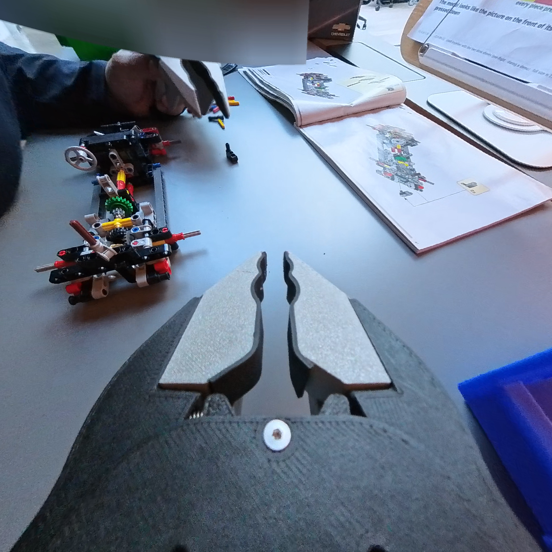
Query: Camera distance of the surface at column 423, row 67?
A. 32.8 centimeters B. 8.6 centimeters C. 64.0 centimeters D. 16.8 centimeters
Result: A
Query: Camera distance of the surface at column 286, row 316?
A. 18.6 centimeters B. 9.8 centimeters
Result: A
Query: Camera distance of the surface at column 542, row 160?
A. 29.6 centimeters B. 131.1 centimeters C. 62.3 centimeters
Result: A
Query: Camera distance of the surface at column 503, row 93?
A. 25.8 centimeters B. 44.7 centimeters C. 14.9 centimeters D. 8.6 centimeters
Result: A
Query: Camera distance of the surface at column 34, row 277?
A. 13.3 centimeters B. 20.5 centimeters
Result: B
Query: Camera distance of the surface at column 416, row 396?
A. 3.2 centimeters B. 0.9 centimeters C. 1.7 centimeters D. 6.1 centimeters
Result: D
